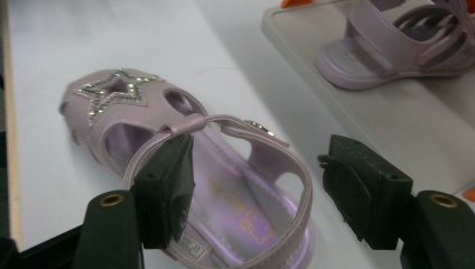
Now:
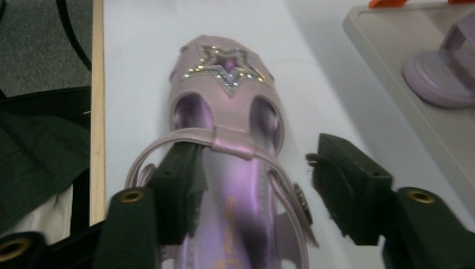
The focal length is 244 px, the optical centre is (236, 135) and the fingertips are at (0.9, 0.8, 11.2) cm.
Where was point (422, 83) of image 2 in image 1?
[331, 71]
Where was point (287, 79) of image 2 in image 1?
[209, 86]
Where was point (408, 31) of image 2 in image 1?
[320, 24]
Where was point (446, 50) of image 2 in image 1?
[349, 38]
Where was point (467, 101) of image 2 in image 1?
[372, 81]
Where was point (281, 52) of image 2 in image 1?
[201, 62]
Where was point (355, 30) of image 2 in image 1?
[271, 31]
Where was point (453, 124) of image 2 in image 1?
[365, 104]
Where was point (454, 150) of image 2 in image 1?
[367, 128]
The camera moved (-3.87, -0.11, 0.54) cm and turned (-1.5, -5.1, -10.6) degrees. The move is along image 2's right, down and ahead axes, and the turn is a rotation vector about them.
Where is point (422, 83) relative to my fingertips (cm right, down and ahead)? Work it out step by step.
Match in image 1: (331, 71)
Lens distortion: small
With the camera's turn undone = (331, 71) rotated by (1.5, 5.1, 10.6) degrees = (369, 83)
Parallax in x = 369 - 422 = -53 px
Pixels from centre = 369 - 236 = 133 px
Depth = (focal length × move right - pixels from centre × move ahead) / parallax = (244 × (-3.87) - 133 × 0.54) / (-53) = (-944.28 - 71.82) / (-53) = -1016.1 / (-53) = 19.2 cm
Right of the camera ≈ 14.8 cm
Down from the camera ≈ -4.1 cm
From the fingertips = (right, down, depth) - fingertips = (14.8, -4.1, 19.2) - (0.9, 0.8, 11.2) = (13.9, -4.9, 8.0) cm
If I closed now, would that point be between the fingertips? no
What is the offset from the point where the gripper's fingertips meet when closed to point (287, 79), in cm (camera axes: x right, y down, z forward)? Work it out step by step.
Match in image 1: (209, 86)
Lens distortion: small
With the camera's turn undone = (209, 86) rotated by (1.5, 5.1, 10.6) degrees = (241, 77)
Parallax in x = 241 - 287 = -46 px
Pixels from centre = 241 - 236 = 5 px
Depth = (focal length × move right - pixels from centre × move ahead) / parallax = (244 × (-3.87) - 5 × 0.54) / (-46) = (-944.28 - 2.7) / (-46) = -946.98 / (-46) = 20.6 cm
Right of the camera = (x - centre x) × depth / focal length = (287 - 236) × 20.6 / 244 = 4.3 cm
Down from the camera = (y - centre y) × depth / focal length = (79 - 135) × 20.6 / 244 = -4.7 cm
From the fingertips = (right, down, depth) - fingertips = (4.3, -4.7, 20.6) - (0.9, 0.8, 11.2) = (3.4, -5.5, 9.4) cm
If I closed now, would that point be between the fingertips? no
